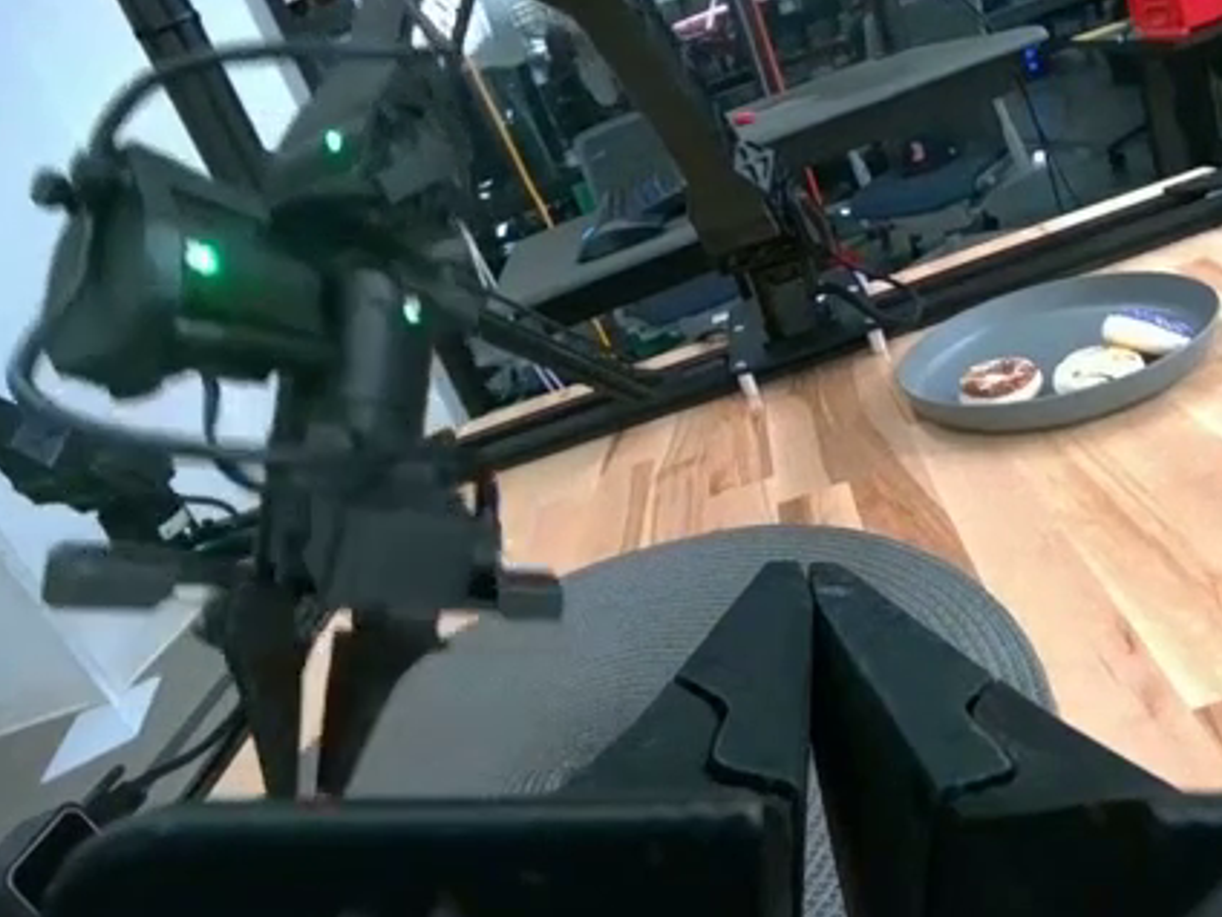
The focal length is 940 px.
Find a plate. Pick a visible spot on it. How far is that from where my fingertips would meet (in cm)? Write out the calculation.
Where the fingertips would meet: pixel (814, 601), depth ≈ 10.9 cm
Plate: pixel (1044, 318), depth ≈ 64.3 cm
Ahead = object depth - fingertip depth = 64.3 - 10.9 = 53.4 cm
Right of the fingertips ≈ 21.0 cm
Down from the fingertips ≈ -10.3 cm
Distance = sqrt(ahead^2 + right^2 + down^2) = sqrt(53.4^2 + 21.0^2 + (-10.3)^2) = 58.3 cm
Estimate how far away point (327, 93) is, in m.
0.369
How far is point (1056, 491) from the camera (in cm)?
45.3
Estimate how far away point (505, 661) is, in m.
0.483
